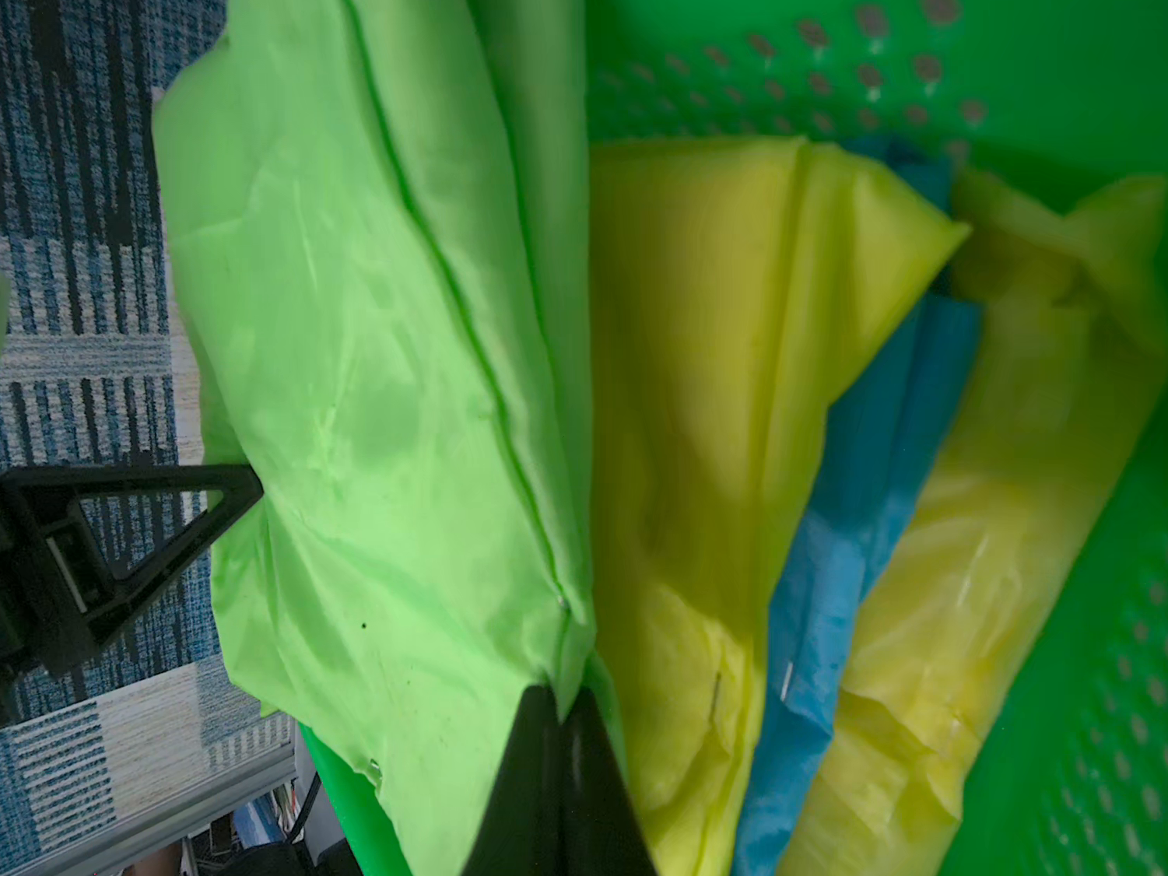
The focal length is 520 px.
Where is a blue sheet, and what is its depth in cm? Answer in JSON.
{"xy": [889, 415], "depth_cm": 10.0}
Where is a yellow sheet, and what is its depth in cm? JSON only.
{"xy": [770, 250], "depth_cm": 8.3}
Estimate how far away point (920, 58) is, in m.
0.07
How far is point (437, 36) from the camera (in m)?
0.07
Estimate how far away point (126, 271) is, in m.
0.42
